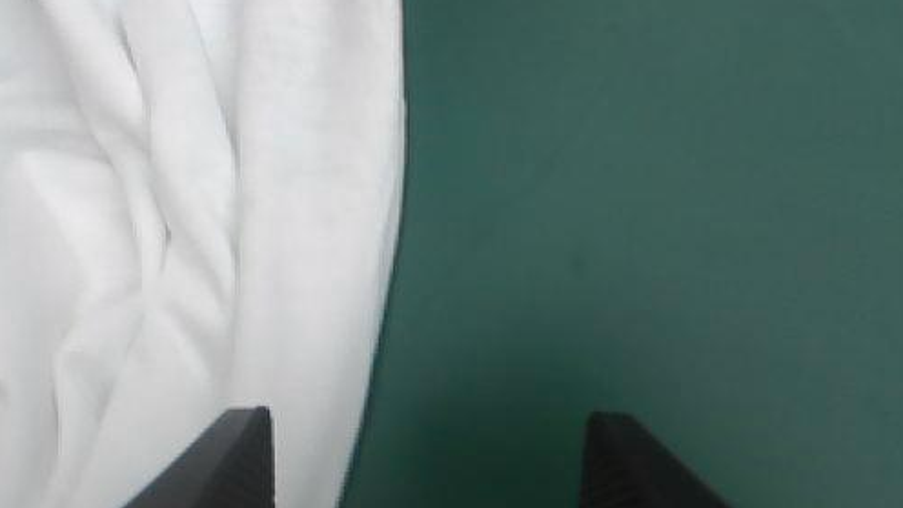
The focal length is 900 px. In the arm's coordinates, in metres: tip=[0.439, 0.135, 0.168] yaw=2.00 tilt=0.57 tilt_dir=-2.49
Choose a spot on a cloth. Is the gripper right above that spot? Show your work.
Cloth: at (121, 60)
Going straight down, the gripper lands at: (469, 450)
Gap right in the image ≈ -0.084 m
Gap up in the image ≈ 0.090 m
Image right, in the arm's axes = (cos(yaw), sin(yaw)) = (cos(2.00), sin(2.00)) = (-0.416, 0.909)
Image up, in the arm's axes = (-sin(yaw), cos(yaw)) = (-0.909, -0.416)
Move = gap right × image right + gap up × image up = -0.084 × (-0.416, 0.909) + 0.090 × (-0.909, -0.416) = (-0.047, -0.114) m
Goal = tip + move = (0.439, 0.135) + (-0.047, -0.114) = (0.392, 0.021) m
Distance to move = √((-0.047)² + (-0.114)²) = 0.123 m
Lined up (within 0.02 m)? 0.123 ≥ 0.02, so no
